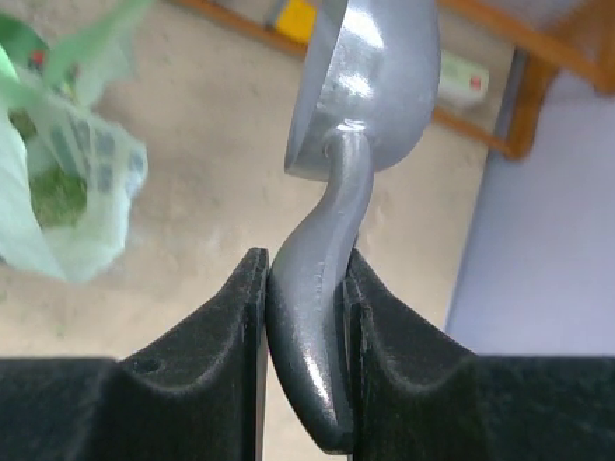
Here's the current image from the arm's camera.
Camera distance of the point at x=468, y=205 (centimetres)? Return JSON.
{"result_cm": 64.8}
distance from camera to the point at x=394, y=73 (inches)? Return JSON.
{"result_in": 6.5}
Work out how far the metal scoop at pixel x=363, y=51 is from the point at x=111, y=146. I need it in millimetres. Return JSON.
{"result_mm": 299}
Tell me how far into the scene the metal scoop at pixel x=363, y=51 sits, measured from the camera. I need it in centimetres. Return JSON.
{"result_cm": 16.1}
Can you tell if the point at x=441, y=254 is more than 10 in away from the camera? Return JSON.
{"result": true}
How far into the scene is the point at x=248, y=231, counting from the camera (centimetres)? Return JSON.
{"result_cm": 57.1}
